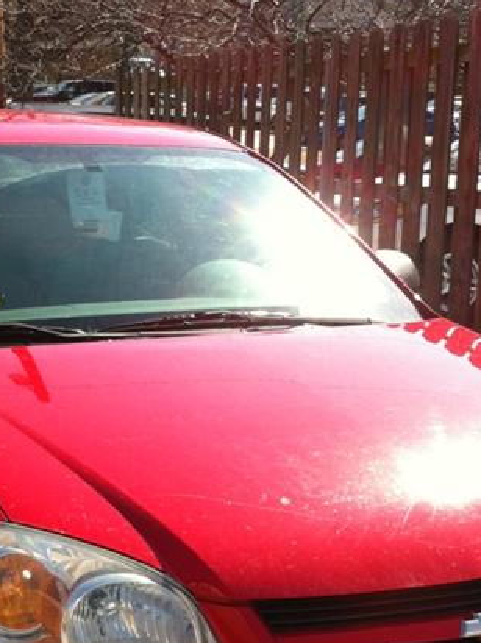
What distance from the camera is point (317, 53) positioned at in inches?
304

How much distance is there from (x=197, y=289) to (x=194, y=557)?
4.48 feet

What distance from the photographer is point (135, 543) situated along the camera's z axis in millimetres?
2105

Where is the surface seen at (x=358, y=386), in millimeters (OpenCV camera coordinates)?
(266, 148, 2783)

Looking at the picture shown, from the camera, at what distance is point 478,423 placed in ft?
8.69

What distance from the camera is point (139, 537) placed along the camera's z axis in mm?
2120

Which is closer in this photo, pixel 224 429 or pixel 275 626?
pixel 275 626

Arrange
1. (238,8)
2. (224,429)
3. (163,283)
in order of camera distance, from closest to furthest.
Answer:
(224,429), (163,283), (238,8)

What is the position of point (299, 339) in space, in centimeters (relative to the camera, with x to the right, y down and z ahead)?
(15, 5, 312)

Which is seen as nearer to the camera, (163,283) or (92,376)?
(92,376)

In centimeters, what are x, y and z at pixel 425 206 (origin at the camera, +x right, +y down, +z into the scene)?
(102, -63, 693)

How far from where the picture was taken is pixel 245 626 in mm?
2040

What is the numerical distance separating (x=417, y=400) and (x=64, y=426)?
80 centimetres

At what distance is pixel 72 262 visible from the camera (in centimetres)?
333

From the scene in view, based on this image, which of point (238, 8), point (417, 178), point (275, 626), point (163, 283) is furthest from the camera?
point (238, 8)

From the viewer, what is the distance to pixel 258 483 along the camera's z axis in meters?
2.28

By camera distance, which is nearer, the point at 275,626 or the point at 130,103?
the point at 275,626

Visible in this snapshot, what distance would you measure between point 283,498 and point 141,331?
3.11 ft

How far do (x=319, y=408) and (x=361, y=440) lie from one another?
0.18 m

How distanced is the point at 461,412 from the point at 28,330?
107 centimetres

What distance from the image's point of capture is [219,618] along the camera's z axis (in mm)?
2042

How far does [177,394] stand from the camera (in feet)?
8.73

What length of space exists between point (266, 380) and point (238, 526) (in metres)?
0.67
